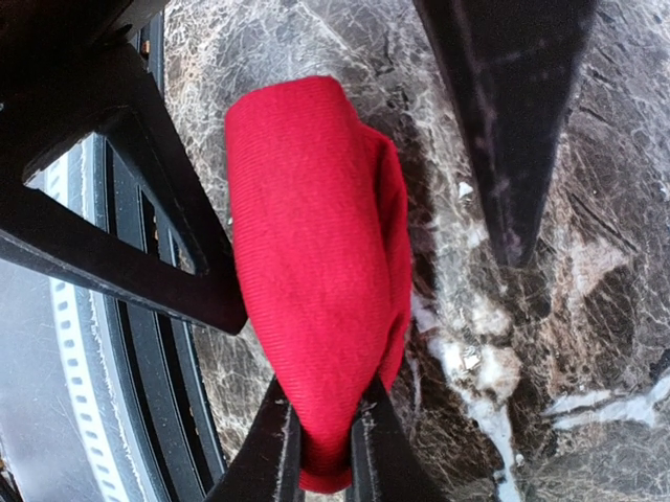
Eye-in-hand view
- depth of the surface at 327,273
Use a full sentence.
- From the lens, the surface at 327,273 is about 2.5 in away.
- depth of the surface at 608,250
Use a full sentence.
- From the lens, the surface at 608,250 is about 2.6 in away.
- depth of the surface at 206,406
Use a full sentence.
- From the lens, the surface at 206,406 is about 4.7 in away.
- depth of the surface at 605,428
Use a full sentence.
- From the lens, the surface at 605,428 is about 2.5 in away.
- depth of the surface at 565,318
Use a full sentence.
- From the lens, the surface at 565,318 is about 2.8 in away.
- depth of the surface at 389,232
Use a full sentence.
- From the lens, the surface at 389,232 is about 3.0 in away.
